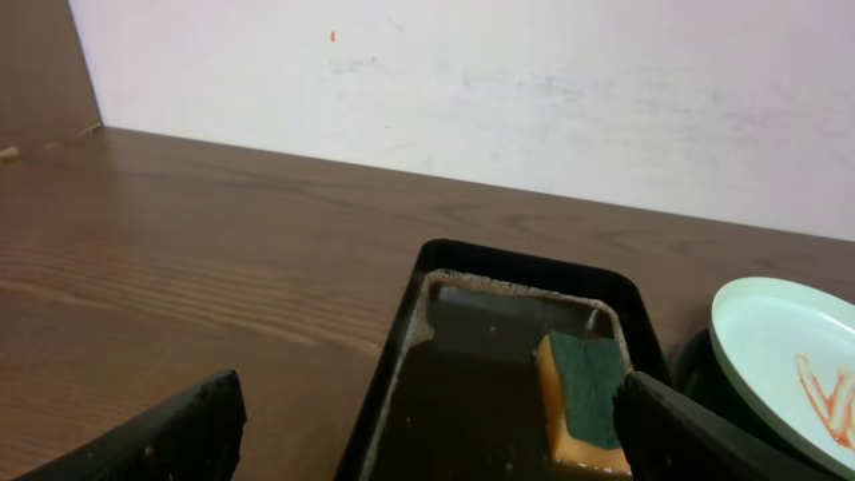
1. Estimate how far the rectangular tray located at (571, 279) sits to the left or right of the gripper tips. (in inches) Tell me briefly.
Estimate: 4.8 inches to the right.
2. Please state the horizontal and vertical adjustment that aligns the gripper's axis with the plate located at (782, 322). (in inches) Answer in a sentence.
Shift 11.7 inches to the right and 5.9 inches down.
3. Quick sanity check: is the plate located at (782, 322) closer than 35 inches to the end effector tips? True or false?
True.
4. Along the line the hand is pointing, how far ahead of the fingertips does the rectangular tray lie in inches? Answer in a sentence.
The rectangular tray is 10.1 inches ahead.
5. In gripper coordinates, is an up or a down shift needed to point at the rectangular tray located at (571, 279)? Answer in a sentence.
Move the gripper down.
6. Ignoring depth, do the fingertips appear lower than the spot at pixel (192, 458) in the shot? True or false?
False.
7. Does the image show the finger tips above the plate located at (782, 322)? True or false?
False.
